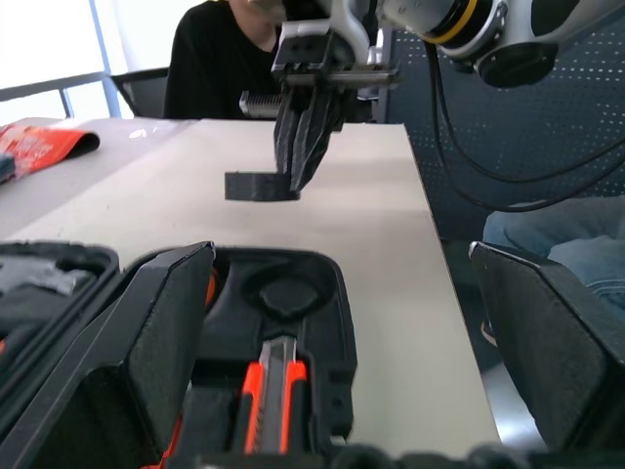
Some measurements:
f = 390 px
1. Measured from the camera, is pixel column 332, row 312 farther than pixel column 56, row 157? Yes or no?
no
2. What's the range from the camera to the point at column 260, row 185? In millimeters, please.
about 258 mm
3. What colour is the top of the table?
The top of the table is white or off-white.
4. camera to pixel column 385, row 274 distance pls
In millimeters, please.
about 291 mm
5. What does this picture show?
A gripper's two dark jaws frame a table with an open tool case on it, while another robot arm reaches over the table and people sit nearby.
